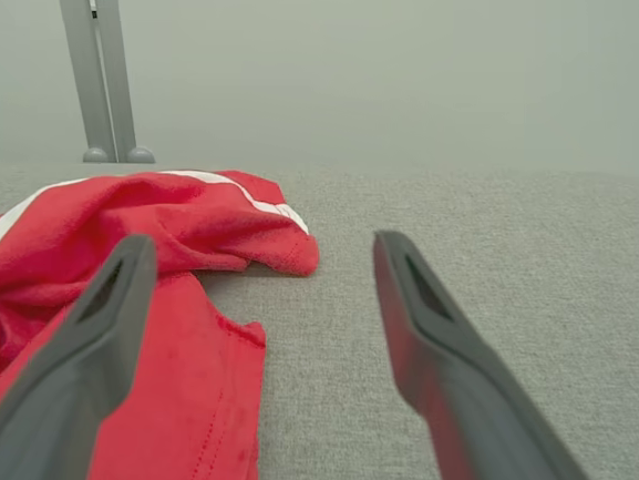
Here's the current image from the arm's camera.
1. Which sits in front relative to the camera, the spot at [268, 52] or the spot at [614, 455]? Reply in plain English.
Closer: the spot at [614, 455]
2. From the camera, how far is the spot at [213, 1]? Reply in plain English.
Close to 26.8 in.
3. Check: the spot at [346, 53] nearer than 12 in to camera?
No
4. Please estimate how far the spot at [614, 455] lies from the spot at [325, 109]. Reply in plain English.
Straight line: 24.0 in.
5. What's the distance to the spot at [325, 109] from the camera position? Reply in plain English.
The depth is 30.6 in.
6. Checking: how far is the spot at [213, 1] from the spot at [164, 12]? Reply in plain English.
Looks like 2.6 in.
